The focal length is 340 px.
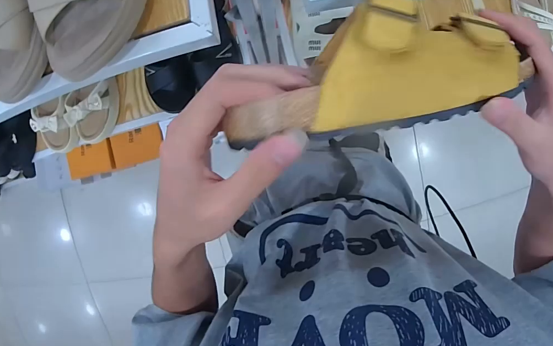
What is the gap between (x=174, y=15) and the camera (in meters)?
0.224

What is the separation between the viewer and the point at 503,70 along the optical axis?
0.559 ft

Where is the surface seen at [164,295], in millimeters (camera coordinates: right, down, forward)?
(-121, 130, 333)

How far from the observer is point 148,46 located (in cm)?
23.1

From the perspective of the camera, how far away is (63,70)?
19.8 cm

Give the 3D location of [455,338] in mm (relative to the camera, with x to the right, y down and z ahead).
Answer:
(132, 129, 210)

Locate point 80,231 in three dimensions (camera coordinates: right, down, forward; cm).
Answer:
(-99.7, 30.6, 149.4)

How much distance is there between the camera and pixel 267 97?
0.192m

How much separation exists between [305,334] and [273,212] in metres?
0.253

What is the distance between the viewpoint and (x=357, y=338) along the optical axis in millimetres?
232

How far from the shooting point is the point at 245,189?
0.195m

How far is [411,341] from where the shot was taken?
218 mm

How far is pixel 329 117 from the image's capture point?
18.8 cm
